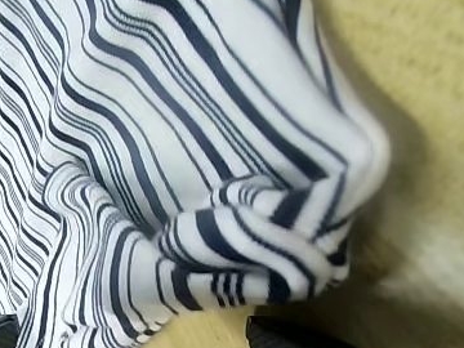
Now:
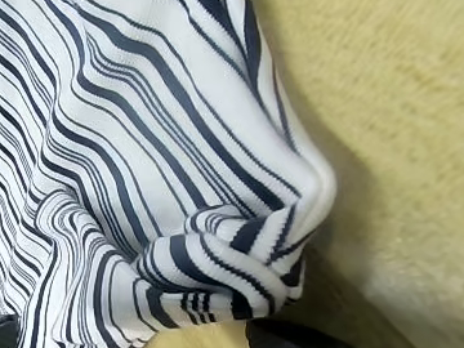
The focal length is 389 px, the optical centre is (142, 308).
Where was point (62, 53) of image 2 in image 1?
[70, 9]
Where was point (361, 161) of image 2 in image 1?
[399, 101]
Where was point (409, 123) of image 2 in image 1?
[454, 54]
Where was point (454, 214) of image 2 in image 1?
out of view
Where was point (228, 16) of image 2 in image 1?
out of view
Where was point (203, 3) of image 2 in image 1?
out of view
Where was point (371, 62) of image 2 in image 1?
out of view
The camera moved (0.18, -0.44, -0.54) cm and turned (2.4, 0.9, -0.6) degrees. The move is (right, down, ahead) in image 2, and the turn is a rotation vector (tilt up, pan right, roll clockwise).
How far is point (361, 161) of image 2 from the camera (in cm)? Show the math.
Same point in image 1: (399, 101)
Lens distortion: small
Without the rotation = (399, 101) rotated by (-2.4, -0.9, 0.6) degrees = (387, 126)
Parallax in y = 126 − 161 = -35 px
Pixels from centre = 126 − 308 = -182 px
Depth = (focal length × move down − pixels from centre × move ahead) ÷ parallax = (389 × (-0.44) − (-182) × (-0.54)) ÷ (-35) = (-171.16 − 98.28) ÷ (-35) = -269.44 ÷ (-35) = 7.7 cm
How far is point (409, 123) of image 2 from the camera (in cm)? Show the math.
Same point in image 1: (454, 54)
Lens distortion: small
Without the rotation = (454, 54) rotated by (-2.4, -0.9, 0.6) degrees = (439, 83)
Parallax in y = 83 − 123 = -40 px
Pixels from centre = 83 − 308 = -225 px
Depth = (focal length × move down − pixels from centre × move ahead) ÷ parallax = (389 × (-0.44) − (-225) × (-0.54)) ÷ (-40) = (-171.16 − 121.5) ÷ (-40) = -292.66 ÷ (-40) = 7.3 cm
